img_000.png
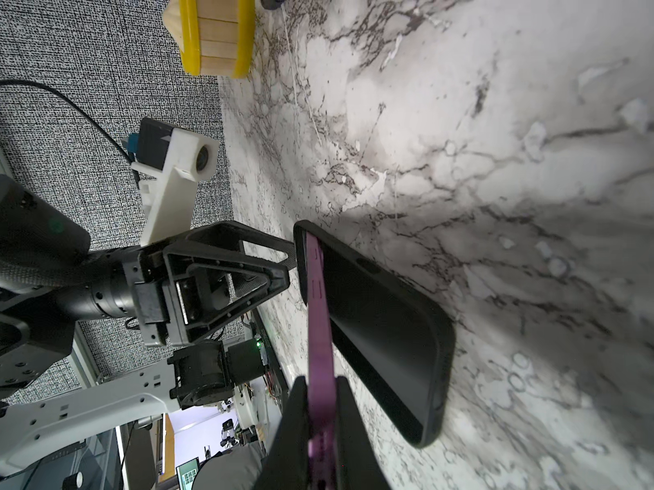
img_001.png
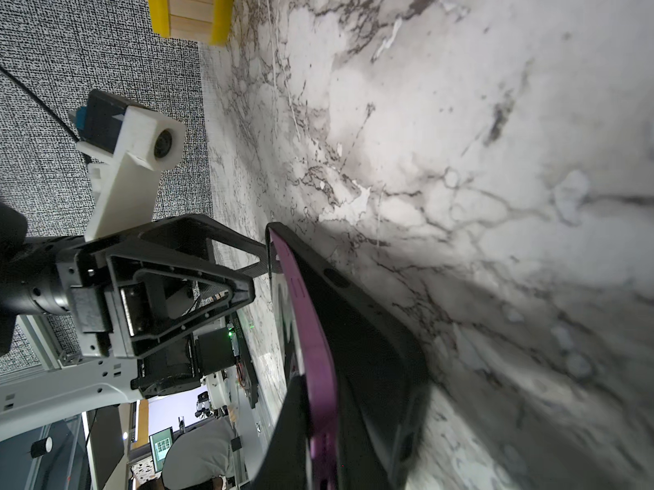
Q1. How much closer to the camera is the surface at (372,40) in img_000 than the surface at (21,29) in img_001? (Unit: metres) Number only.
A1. 0.282

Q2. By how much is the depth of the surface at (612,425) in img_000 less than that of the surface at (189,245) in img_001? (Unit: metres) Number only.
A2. 0.149

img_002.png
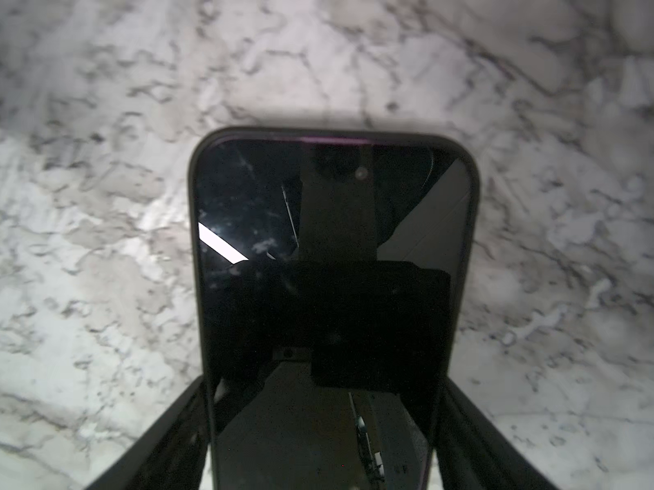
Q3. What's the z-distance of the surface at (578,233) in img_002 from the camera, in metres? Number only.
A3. 0.083

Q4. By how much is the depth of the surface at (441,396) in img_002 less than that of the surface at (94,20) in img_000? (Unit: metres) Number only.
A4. 0.368

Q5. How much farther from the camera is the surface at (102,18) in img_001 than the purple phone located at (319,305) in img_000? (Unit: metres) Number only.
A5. 0.328

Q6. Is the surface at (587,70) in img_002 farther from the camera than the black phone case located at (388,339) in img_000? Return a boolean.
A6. false

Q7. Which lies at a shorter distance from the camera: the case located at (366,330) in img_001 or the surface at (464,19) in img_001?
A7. surface at (464,19) in img_001

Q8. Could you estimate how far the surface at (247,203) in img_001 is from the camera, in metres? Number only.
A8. 0.299

